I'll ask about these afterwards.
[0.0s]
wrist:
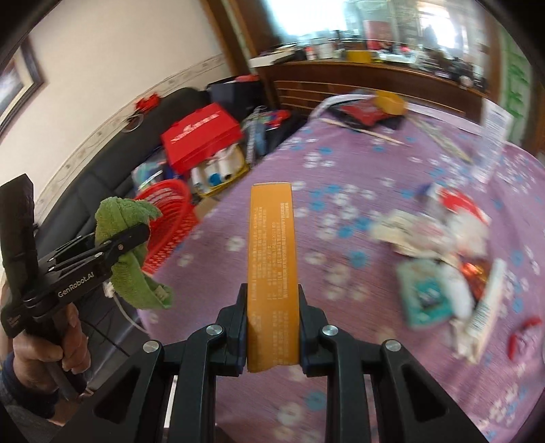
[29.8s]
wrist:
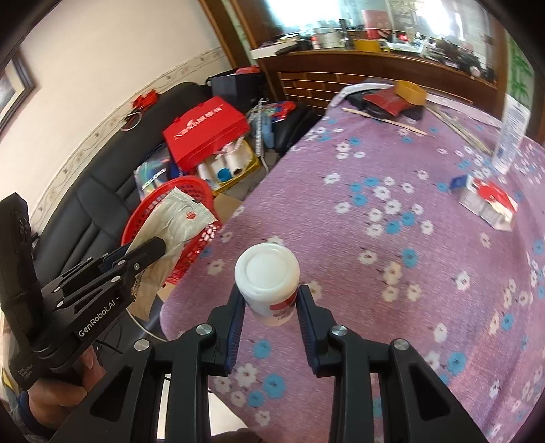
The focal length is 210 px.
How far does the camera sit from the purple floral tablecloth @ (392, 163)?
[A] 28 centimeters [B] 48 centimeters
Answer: A
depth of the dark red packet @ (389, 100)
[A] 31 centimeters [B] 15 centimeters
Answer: A
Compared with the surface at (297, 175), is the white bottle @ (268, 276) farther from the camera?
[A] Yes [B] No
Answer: B
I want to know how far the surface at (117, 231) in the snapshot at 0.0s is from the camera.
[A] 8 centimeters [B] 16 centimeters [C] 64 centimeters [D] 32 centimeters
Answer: B
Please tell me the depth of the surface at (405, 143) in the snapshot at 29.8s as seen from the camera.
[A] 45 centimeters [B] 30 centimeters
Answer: B
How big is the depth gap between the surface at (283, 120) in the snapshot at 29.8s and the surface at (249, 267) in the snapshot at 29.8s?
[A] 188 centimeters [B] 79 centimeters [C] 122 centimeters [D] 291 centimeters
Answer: B
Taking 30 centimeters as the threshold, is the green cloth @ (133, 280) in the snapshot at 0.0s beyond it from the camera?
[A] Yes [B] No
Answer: B
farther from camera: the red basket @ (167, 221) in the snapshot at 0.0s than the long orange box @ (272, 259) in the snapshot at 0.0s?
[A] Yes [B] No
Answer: A
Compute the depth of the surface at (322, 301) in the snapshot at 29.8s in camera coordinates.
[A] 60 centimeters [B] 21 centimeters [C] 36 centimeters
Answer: B
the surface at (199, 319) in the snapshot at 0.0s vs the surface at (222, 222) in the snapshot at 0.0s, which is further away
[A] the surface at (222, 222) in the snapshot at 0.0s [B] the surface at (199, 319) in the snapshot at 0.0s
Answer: A
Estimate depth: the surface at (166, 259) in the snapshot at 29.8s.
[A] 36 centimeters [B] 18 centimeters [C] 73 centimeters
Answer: B
